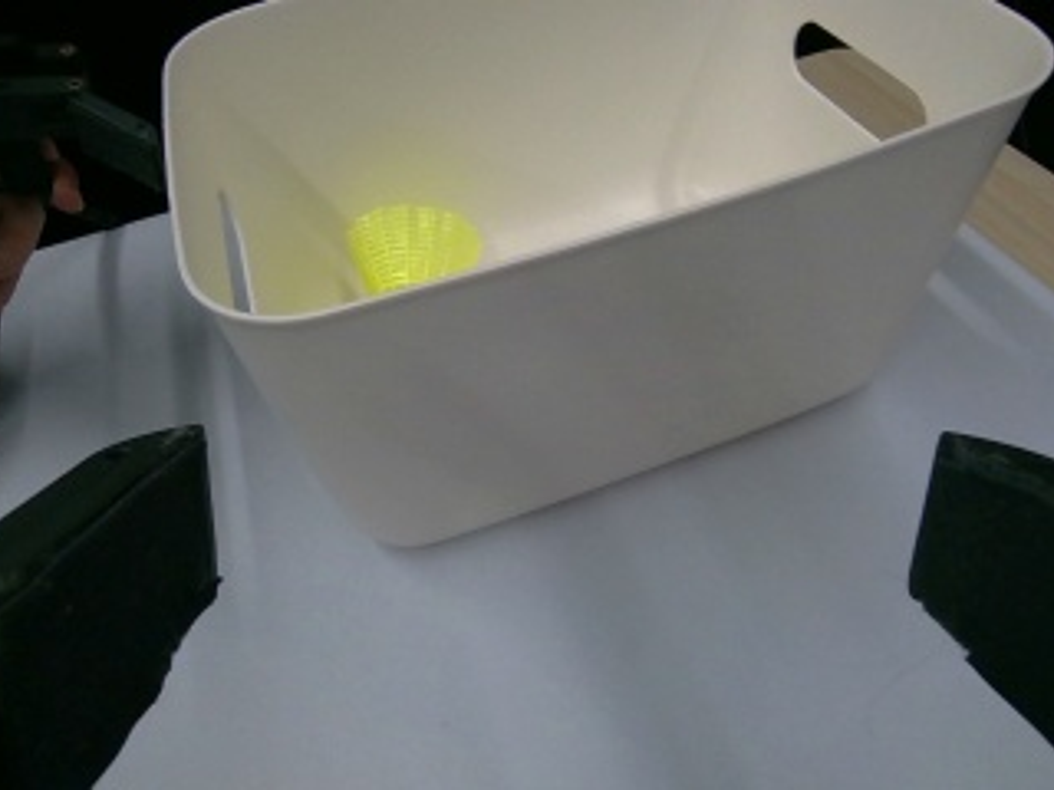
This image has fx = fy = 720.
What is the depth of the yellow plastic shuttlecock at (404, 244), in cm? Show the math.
True span ~ 6.3 cm
Opposite edges: (355, 257), (473, 227)
Span in the image = sqrt((473 - 355)**2 + (257 - 227)**2) = 122 px
Depth = focal length * true span / span in the image = 720 * 6.3 / 122 = 37.2 cm
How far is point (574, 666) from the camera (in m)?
0.26
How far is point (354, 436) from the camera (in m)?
0.21
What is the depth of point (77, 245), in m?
0.43
